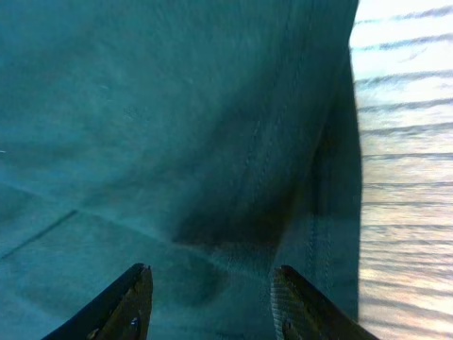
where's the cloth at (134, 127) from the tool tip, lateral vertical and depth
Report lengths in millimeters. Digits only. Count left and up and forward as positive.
(+33, +32, +57)
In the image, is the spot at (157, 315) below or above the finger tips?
below
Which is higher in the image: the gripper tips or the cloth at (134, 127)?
the cloth at (134, 127)
